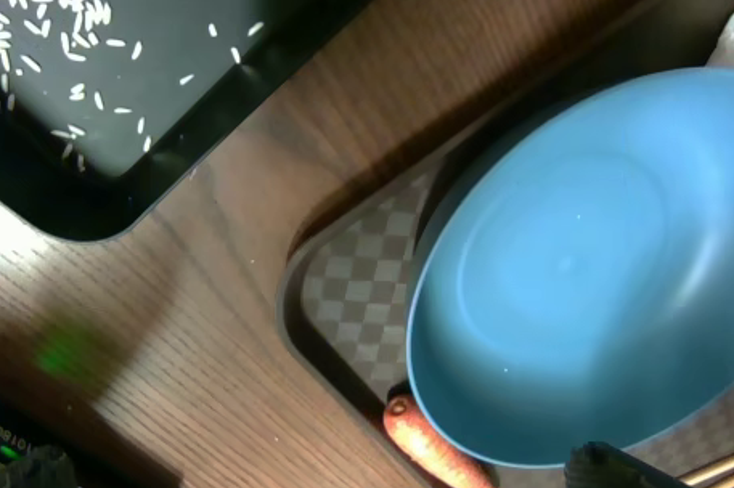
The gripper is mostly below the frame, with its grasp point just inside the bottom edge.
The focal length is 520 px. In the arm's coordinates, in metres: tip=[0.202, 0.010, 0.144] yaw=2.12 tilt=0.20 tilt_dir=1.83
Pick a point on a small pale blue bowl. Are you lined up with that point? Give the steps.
Small pale blue bowl: at (625, 260)
Where the gripper would land: (248, 196)
Error right in the picture ≈ 0.194 m
Error up in the picture ≈ -0.044 m
Picture right, in the arm's axes = (cos(yaw), sin(yaw)) = (cos(2.12), sin(2.12)) = (-0.522, 0.853)
Picture up, in the arm's axes = (-sin(yaw), cos(yaw)) = (-0.853, -0.522)
Move = error right · picture right + error up · picture up = 0.194 · (-0.522, 0.853) + (-0.044) · (-0.853, -0.522) = (-0.064, 0.188) m
Target = tip + move = (0.202, 0.010) + (-0.064, 0.188) = (0.138, 0.198) m
Distance to move = √((-0.064)² + 0.188²) = 0.199 m
Lined up (within 0.02 m)? 0.199 ≥ 0.02, so no
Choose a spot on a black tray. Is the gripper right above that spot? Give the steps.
Black tray: at (82, 207)
Where the gripper would land: (248, 196)
Error right in the picture ≈ -0.064 m
Error up in the picture ≈ 0.006 m (measured parallel to the ground, though from here the point appears below the landing spot)
Picture right, in the arm's axes = (cos(yaw), sin(yaw)) = (cos(2.12), sin(2.12)) = (-0.522, 0.853)
Picture up, in the arm's axes = (-sin(yaw), cos(yaw)) = (-0.853, -0.522)
Move = error right · picture right + error up · picture up = -0.064 · (-0.522, 0.853) + 0.006 · (-0.853, -0.522) = (0.028, -0.058) m
Target = tip + move = (0.202, 0.010) + (0.028, -0.058) = (0.230, -0.048) m
Distance to move = √(0.028² + (-0.058)²) = 0.064 m
Lined up (within 0.02 m)? 0.064 ≥ 0.02, so no
